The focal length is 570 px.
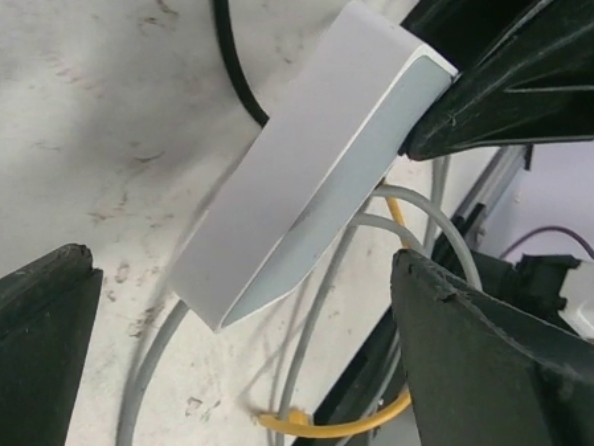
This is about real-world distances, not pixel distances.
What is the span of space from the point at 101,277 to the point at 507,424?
0.362 feet

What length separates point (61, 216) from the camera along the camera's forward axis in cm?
20.3

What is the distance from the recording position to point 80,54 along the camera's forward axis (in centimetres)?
18.8

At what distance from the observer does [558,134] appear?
0.218 m

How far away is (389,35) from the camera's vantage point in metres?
0.143

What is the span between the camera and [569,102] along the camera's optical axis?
8.51 inches

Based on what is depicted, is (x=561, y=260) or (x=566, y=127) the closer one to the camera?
(x=566, y=127)

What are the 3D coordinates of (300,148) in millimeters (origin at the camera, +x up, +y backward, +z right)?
(20, -154, 1)

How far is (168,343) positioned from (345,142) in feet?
0.567

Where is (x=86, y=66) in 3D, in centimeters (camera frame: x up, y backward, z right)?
(5.4, -19.1, -7.3)

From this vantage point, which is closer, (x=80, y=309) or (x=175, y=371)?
(x=80, y=309)

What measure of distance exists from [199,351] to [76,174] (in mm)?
138

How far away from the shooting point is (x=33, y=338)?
4.23 inches

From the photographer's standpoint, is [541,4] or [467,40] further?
[467,40]

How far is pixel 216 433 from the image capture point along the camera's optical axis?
0.348m

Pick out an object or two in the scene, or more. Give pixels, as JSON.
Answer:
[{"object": "grey cable", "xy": [131, 410]}, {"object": "yellow cable", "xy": [339, 433]}, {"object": "thin black cable", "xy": [222, 15]}]

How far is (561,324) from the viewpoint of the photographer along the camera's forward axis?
58.7cm

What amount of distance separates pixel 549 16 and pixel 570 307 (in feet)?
1.490
